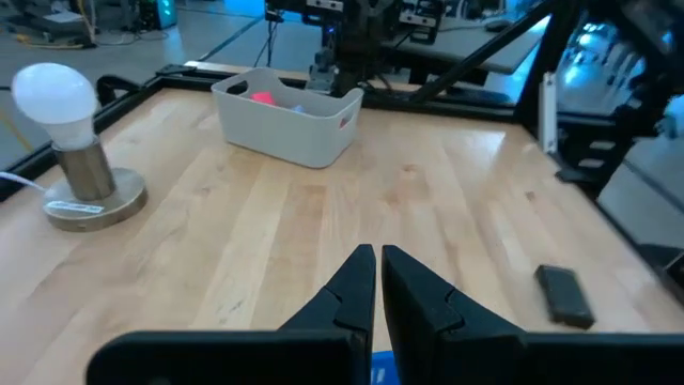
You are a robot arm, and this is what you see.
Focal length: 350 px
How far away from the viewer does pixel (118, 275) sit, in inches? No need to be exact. I'd estimate 12 inches.
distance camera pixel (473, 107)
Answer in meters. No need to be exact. That's 0.72 meters.
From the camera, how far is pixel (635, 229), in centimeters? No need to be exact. Maybe 198 centimeters.
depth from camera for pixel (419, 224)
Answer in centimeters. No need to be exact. Somewhere near 42 centimeters.
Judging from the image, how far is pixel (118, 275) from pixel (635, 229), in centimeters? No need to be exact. 252 centimeters
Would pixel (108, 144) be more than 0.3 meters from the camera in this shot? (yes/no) yes
